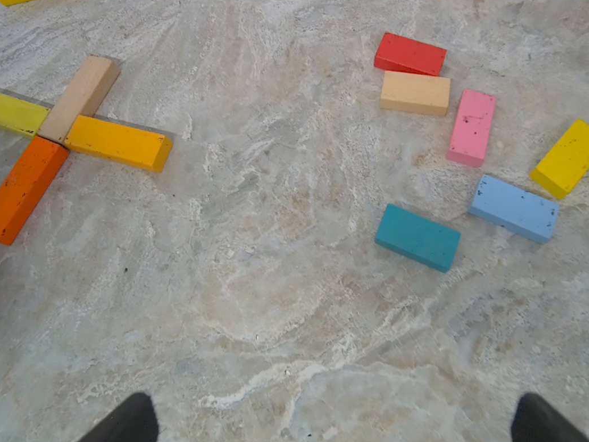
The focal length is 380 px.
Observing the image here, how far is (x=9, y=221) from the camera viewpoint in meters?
0.347

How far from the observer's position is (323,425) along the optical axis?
27.2cm

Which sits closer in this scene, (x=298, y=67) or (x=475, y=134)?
(x=475, y=134)

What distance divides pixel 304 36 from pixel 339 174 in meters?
0.149

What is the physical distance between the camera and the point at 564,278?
0.271 meters

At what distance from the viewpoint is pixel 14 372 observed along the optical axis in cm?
32.2

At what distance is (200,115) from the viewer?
36.8 centimetres

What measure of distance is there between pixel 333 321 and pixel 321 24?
273mm

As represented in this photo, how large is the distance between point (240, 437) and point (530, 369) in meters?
0.208

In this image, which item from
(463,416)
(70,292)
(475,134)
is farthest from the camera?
(70,292)

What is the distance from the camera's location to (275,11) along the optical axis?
39.4cm

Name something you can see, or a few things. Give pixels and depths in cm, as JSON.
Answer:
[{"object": "tan block", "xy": [79, 98], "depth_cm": 37.7}, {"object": "blue block", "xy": [514, 209], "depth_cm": 27.9}, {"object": "pink block", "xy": [471, 128], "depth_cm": 30.5}, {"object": "peach block", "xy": [414, 92], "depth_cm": 32.4}, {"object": "short yellow block", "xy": [569, 158], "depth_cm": 28.2}, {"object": "golden block", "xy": [118, 142], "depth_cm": 35.4}]

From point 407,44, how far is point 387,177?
0.125 meters

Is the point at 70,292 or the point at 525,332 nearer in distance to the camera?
the point at 525,332

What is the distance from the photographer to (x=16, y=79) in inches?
16.39

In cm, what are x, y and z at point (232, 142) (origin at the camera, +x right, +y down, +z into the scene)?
(-5.4, -6.8, 35.3)

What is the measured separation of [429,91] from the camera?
322 mm

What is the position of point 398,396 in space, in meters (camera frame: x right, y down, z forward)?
(0.074, 0.115, 0.269)
